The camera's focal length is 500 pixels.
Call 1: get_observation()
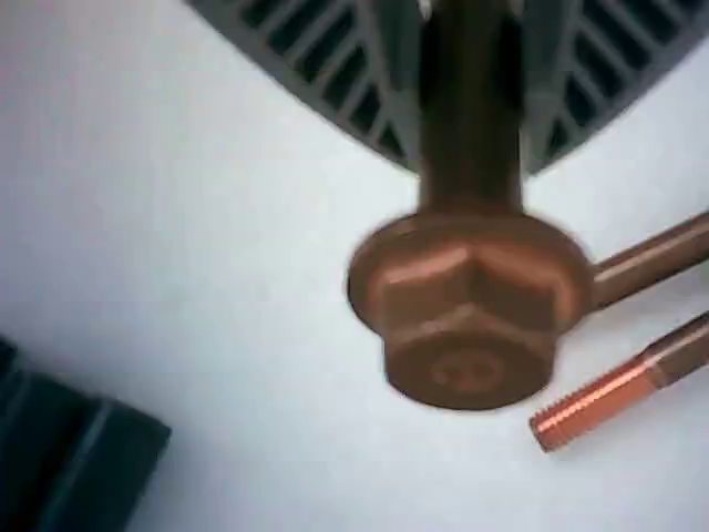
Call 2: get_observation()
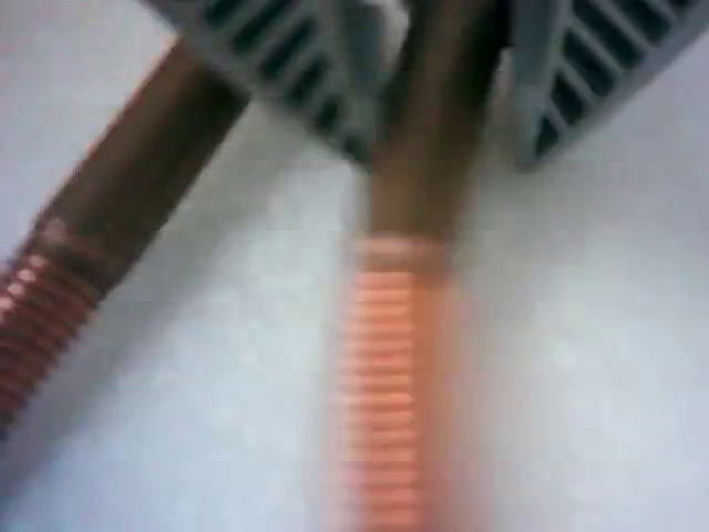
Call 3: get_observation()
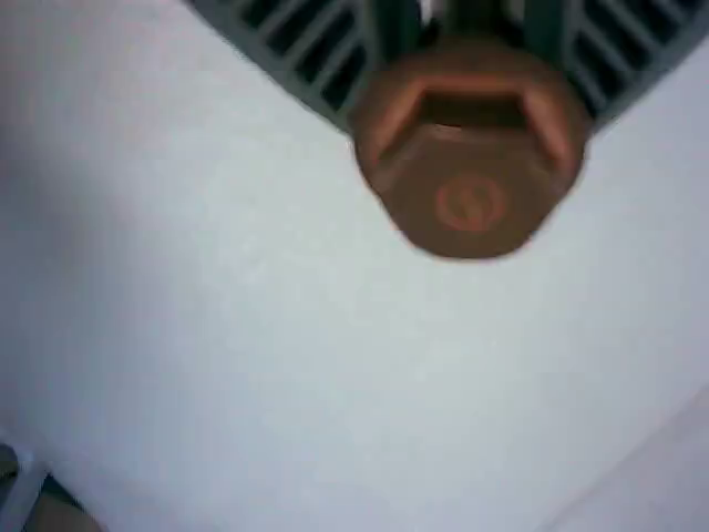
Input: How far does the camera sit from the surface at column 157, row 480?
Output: around 30.4 cm
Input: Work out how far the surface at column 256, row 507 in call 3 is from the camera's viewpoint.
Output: around 30.3 cm
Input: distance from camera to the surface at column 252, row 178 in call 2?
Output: around 11.9 cm
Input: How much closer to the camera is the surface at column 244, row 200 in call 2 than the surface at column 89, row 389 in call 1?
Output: 16.5 cm
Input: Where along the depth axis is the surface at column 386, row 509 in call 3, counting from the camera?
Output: around 30.6 cm
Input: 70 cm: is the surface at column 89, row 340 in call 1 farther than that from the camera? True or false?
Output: false
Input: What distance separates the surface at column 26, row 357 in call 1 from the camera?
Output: around 28.4 cm
